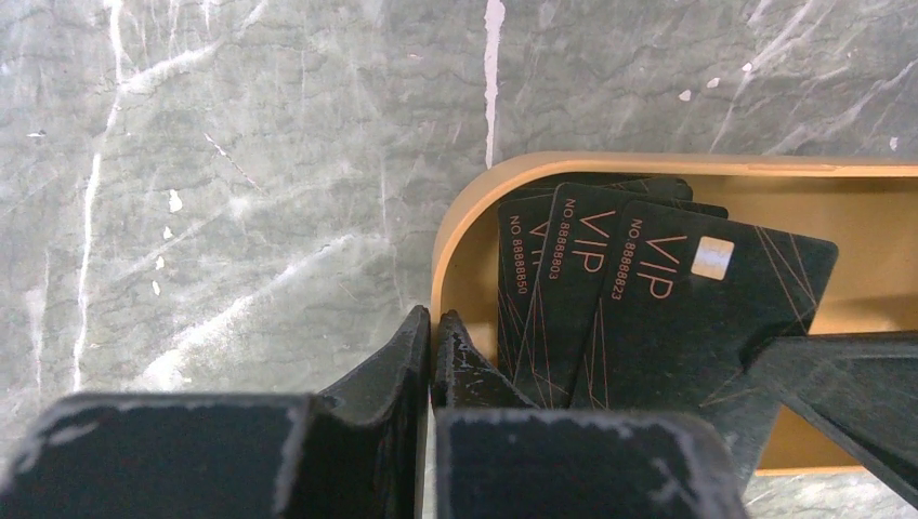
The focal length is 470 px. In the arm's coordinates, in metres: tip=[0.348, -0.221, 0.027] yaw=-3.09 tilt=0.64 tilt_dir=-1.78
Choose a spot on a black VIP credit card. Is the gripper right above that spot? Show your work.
Black VIP credit card: at (588, 205)
Where the gripper would land: (430, 294)
Offset right in the image ≈ 0.041 m
Offset up in the image ≈ 0.037 m
Image right, in the arm's axes = (cos(yaw), sin(yaw)) = (cos(-3.09), sin(-3.09)) = (-0.999, -0.052)
Image up, in the arm's axes = (-sin(yaw), cos(yaw)) = (0.052, -0.999)
Move = offset right × image right + offset up × image up = 0.041 × (-0.999, -0.052) + 0.037 × (0.052, -0.999) = (-0.039, -0.039) m
New position = tip + move = (0.348, -0.221) + (-0.039, -0.039) = (0.309, -0.260) m
Length of the move = √((-0.039)² + (-0.039)²) = 0.055 m
Lined up (within 0.02 m)? 0.055 ≥ 0.02, so no
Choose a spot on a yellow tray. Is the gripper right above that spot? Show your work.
Yellow tray: at (842, 200)
Where the gripper would land: (430, 294)
Offset right in the image ≈ 0.149 m
Offset up in the image ≈ 0.034 m
Image right, in the arm's axes = (cos(yaw), sin(yaw)) = (cos(-3.09), sin(-3.09)) = (-0.999, -0.052)
Image up, in the arm's axes = (-sin(yaw), cos(yaw)) = (0.052, -0.999)
Move = offset right × image right + offset up × image up = 0.149 × (-0.999, -0.052) + 0.034 × (0.052, -0.999) = (-0.147, -0.042) m
New position = tip + move = (0.348, -0.221) + (-0.147, -0.042) = (0.201, -0.263) m
Length of the move = √((-0.147)² + (-0.042)²) = 0.153 m
Lined up (within 0.02 m)? 0.153 ≥ 0.02, so no
